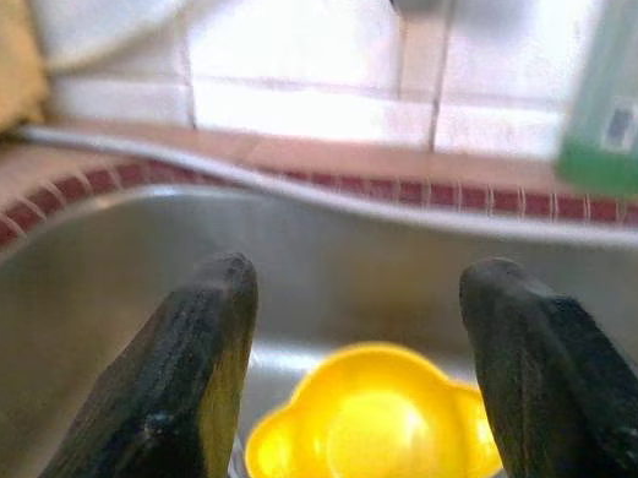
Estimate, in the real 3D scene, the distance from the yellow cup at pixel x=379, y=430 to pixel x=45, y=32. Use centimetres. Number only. 38.2
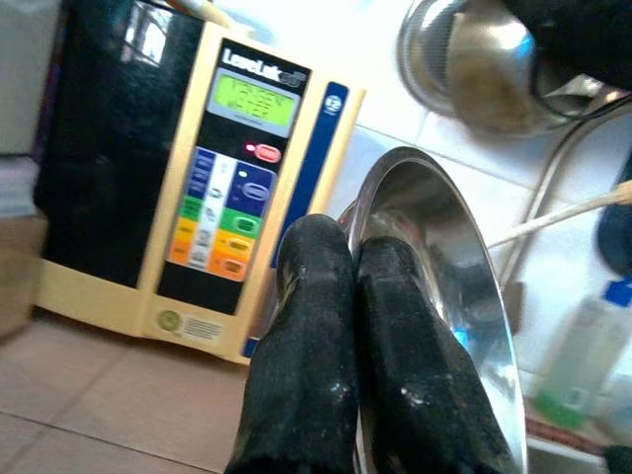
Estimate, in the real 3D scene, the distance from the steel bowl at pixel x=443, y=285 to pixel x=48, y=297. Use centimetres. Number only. 31.7
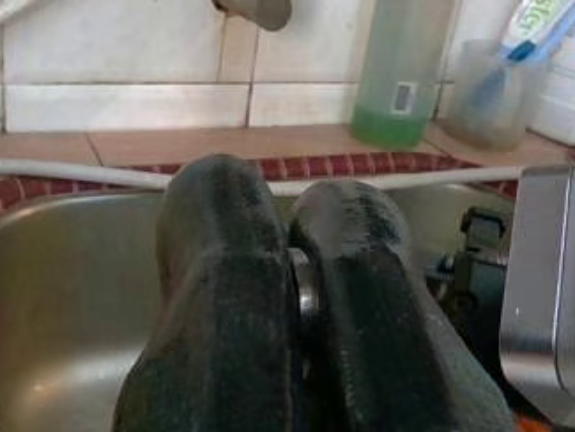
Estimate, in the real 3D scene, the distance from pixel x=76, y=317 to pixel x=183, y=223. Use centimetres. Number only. 40.4
